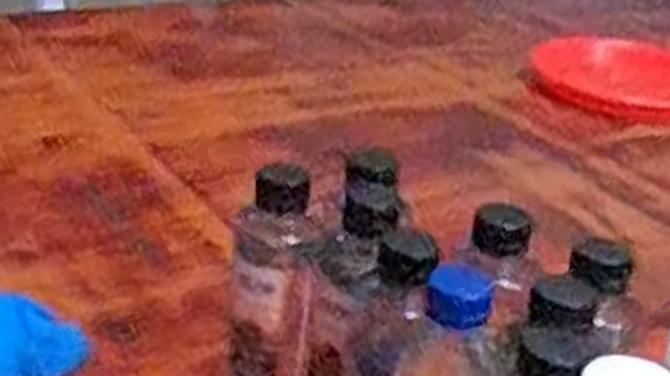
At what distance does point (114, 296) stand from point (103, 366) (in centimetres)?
12.8

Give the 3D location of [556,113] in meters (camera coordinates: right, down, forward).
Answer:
(0.261, -0.088, 1.343)

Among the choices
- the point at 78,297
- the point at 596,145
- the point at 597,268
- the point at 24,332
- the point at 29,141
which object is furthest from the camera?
the point at 596,145

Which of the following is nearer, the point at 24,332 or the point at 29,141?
the point at 24,332

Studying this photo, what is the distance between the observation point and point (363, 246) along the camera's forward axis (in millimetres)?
644

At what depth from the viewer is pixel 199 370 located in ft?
2.55

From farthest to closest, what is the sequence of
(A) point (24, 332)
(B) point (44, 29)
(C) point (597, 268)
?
1. (B) point (44, 29)
2. (A) point (24, 332)
3. (C) point (597, 268)

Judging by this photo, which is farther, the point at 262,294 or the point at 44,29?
the point at 44,29

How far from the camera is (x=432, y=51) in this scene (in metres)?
1.53

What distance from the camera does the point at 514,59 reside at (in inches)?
62.30

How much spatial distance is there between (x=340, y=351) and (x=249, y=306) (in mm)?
61

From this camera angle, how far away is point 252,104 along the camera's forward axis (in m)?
1.34

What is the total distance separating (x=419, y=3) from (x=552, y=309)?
1.11 meters

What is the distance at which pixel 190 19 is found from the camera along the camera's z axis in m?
1.62

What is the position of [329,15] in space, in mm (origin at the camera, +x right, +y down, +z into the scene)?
(-7, -239, 1564)

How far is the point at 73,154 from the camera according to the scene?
1.12m

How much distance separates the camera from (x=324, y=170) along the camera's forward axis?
2.114 ft

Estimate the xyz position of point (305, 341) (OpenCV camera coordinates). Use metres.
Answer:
(-0.017, 0.089, 0.654)

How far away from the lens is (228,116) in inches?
51.12

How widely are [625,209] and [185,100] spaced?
515 millimetres

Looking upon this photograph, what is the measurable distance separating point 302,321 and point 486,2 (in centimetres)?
115.4

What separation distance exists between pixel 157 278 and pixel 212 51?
620 mm

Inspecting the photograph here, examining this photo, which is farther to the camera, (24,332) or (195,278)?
(195,278)
